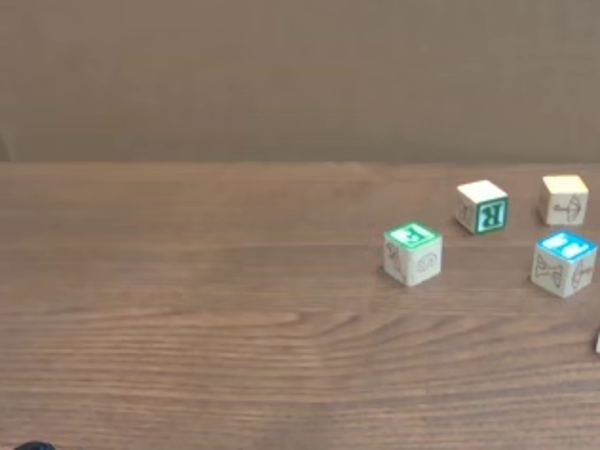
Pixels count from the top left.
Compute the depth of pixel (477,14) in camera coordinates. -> 54.1 cm.
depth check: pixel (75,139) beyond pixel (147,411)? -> Yes.
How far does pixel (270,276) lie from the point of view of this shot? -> 44.9 cm.
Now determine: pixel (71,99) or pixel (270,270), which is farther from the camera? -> Pixel (71,99).
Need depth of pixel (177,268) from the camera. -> 46.9 cm.
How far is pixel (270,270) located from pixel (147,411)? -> 14.8 cm.
